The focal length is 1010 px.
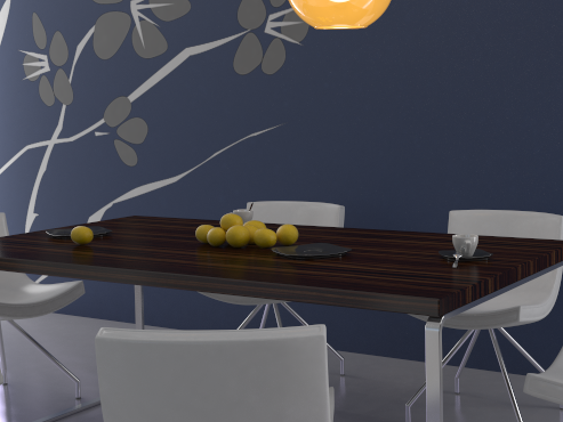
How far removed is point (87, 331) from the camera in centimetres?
585

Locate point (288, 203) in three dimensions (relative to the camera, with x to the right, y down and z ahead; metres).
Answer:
(0.03, -0.04, 4.86)

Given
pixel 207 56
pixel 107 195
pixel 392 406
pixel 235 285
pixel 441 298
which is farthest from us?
pixel 107 195

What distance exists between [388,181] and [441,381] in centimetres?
245

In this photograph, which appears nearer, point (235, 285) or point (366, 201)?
point (235, 285)

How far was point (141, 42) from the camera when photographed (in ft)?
18.9

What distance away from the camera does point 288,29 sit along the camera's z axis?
5200mm

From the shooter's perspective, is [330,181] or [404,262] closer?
[404,262]

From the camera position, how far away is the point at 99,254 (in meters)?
3.46

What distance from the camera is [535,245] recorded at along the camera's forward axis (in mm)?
3404

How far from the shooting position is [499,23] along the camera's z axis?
4.56 m

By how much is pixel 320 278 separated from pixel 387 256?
44 cm

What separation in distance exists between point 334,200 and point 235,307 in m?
0.89

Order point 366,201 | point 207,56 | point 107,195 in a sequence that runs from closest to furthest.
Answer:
point 366,201, point 207,56, point 107,195

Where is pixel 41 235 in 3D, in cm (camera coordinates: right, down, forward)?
(-94, 9, 401)

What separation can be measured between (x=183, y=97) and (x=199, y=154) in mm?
333

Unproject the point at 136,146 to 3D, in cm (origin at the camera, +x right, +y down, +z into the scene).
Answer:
(-84, -37, 587)

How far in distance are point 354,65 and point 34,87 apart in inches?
89.9

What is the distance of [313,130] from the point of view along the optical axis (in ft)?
17.0

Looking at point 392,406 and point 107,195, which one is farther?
point 107,195

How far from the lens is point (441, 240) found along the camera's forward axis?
360cm

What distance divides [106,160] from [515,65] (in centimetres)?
258

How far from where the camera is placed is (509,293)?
4.11 meters
